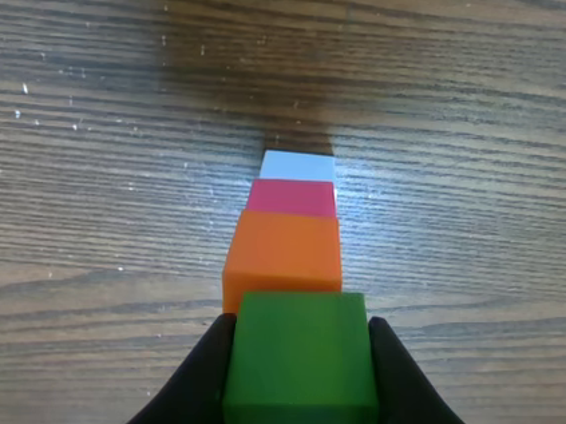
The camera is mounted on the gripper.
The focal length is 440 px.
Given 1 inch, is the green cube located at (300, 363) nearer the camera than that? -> No
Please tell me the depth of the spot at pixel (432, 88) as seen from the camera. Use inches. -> About 5.8 inches
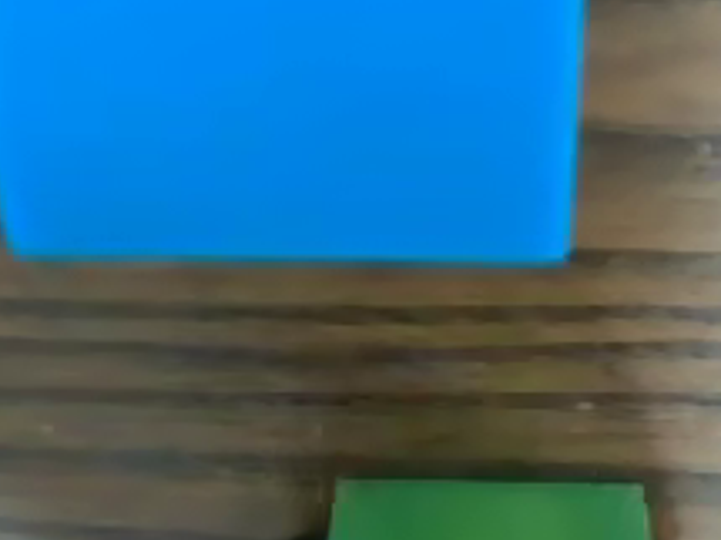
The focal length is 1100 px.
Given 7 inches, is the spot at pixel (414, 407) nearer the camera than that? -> Yes
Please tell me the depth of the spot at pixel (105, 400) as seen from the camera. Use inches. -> About 3.6 inches
